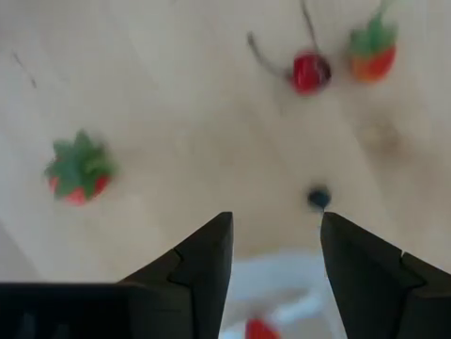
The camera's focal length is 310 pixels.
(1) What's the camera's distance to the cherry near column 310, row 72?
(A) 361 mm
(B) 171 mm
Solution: (B)
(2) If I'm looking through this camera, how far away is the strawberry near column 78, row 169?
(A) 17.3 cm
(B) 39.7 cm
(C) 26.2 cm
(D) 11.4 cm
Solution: (A)
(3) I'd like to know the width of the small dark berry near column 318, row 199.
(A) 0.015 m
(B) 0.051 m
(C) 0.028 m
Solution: (A)
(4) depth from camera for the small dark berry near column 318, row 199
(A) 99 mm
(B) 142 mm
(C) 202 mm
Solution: (C)
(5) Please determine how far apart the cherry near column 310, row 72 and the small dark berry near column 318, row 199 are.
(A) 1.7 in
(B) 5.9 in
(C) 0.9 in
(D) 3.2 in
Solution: (D)
